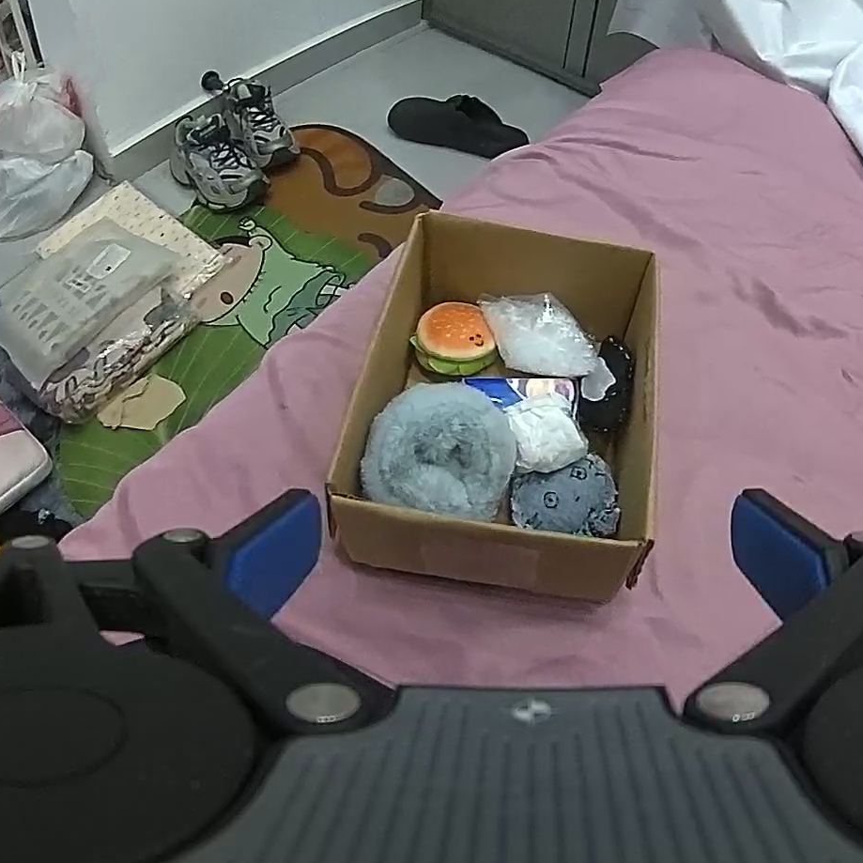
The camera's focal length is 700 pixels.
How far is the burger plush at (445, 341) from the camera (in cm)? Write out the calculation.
Physical size ≈ 5.0 cm
Edges: (413, 349), (490, 330)
Size in pixels = √((490 - 413)² + (349 - 330)²) = 79 px
Depth = focal length · physical size / size in pixels = 700 · 5.0 / 79 = 44.3 cm
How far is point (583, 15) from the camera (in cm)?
141.7
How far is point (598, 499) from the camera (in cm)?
38.8
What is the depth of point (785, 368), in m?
0.485
